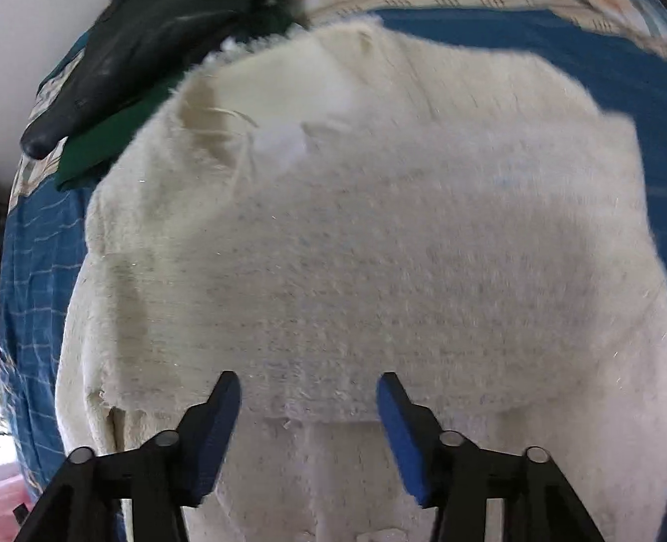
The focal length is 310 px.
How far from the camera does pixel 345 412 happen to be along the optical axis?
0.133 meters

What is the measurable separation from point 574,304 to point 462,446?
0.112 m

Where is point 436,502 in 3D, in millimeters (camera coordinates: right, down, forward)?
(28, 57, 58)

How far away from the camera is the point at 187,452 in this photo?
6.4 centimetres

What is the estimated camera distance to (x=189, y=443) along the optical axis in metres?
0.068

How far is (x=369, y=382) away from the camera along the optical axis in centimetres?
13.5

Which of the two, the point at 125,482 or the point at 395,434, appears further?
the point at 395,434

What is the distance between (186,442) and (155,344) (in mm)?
103

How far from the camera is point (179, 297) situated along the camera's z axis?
0.156m

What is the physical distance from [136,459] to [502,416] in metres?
0.147

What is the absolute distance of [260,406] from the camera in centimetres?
13.8

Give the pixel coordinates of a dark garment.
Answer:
(151,35)

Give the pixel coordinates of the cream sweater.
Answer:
[359,260]

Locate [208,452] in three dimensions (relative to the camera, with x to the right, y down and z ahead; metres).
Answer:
(-0.034, 0.050, 0.069)

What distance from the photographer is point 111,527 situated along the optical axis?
4.1 centimetres

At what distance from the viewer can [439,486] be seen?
5.9 centimetres

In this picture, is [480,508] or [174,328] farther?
[174,328]

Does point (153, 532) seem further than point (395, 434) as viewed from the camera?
No

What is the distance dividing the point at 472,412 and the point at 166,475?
125mm
